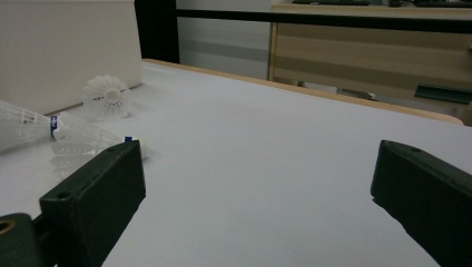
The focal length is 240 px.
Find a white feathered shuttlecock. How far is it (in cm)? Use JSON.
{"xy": [105, 96], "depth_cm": 33.0}
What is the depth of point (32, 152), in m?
0.264
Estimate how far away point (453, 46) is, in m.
1.052
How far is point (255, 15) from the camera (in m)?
1.156
